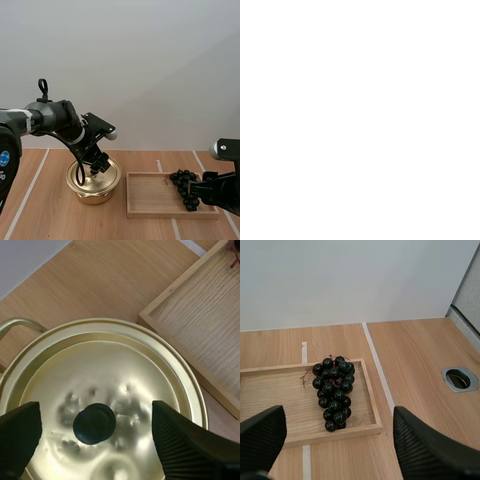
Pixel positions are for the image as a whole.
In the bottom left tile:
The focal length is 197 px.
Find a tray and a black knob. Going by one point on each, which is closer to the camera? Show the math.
Tray: at (214, 336), depth ~ 22.8 cm
Black knob: at (94, 422), depth ~ 13.0 cm
Compare the depths: 13.0 < 22.8
Closer: black knob
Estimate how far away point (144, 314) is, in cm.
22.0
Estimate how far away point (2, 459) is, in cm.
7.8
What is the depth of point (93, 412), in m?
0.133
